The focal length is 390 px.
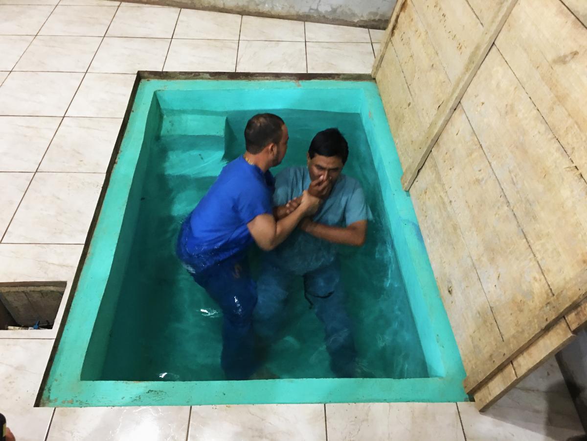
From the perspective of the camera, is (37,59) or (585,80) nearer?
(585,80)

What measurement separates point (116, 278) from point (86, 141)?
3.11 feet

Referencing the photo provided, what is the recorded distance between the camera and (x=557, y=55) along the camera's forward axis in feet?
4.08

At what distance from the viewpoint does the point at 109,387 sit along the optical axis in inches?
59.2

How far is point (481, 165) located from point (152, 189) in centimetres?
191

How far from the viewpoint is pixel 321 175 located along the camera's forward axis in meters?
1.84

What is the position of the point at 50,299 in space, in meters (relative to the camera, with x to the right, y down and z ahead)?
(-1.15, 0.37, 1.84)

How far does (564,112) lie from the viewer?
1.19 meters

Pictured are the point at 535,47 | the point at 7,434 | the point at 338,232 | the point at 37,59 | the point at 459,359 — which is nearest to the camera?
the point at 7,434

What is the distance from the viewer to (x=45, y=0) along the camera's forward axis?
3.47m

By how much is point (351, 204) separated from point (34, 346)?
1.53 metres

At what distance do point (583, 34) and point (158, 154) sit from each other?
238 cm

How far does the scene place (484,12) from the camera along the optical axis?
1.67 metres

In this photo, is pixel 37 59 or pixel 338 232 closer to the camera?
pixel 338 232

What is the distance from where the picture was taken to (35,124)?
241cm

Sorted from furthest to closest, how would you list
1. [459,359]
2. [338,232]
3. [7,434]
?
[338,232] > [459,359] > [7,434]

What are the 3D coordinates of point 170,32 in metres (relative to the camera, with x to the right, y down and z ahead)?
(-1.03, -1.56, 3.25)

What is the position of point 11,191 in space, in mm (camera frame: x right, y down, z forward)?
(-1486, -154, 2057)

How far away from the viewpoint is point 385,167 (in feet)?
7.91

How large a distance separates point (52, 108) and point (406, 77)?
89.3 inches

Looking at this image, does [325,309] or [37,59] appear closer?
[325,309]

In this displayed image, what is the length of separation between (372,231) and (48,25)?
3102 mm

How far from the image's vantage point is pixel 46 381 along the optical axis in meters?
1.49
